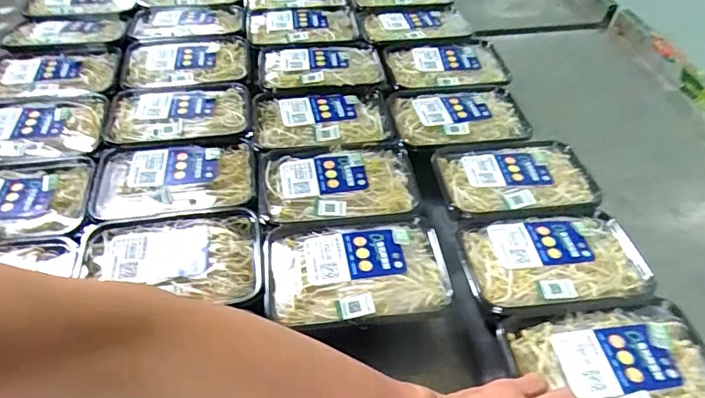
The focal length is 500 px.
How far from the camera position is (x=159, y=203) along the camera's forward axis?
588 mm

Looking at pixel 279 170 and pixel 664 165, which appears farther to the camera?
pixel 664 165

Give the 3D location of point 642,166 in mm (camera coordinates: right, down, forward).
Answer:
(438, -49, 753)

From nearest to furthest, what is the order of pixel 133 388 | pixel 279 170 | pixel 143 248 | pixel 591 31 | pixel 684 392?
pixel 133 388, pixel 684 392, pixel 143 248, pixel 279 170, pixel 591 31

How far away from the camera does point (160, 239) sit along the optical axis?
554 mm

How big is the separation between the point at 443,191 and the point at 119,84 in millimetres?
573

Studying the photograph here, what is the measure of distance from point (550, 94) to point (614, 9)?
1.362 feet

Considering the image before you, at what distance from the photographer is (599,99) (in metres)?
0.96

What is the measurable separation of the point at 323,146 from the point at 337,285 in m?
0.23

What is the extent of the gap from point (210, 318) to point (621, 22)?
3.796 ft

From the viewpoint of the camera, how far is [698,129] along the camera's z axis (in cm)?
89.4

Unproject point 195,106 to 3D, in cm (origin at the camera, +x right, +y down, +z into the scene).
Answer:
(-24.0, -14.1, 76.3)

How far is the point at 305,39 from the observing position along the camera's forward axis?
0.99 m

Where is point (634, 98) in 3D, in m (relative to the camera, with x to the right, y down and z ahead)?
(0.538, -0.192, 0.950)

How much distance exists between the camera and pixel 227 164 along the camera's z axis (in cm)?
65.3

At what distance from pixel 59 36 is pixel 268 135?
69.6 cm

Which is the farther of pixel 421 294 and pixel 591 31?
pixel 591 31

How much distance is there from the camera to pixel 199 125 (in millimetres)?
714

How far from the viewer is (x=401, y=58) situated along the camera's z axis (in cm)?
89.0

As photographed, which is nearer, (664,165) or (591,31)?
(664,165)

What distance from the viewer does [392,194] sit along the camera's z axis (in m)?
0.60

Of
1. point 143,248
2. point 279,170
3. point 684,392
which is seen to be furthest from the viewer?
point 279,170

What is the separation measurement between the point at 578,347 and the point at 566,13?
4.037ft
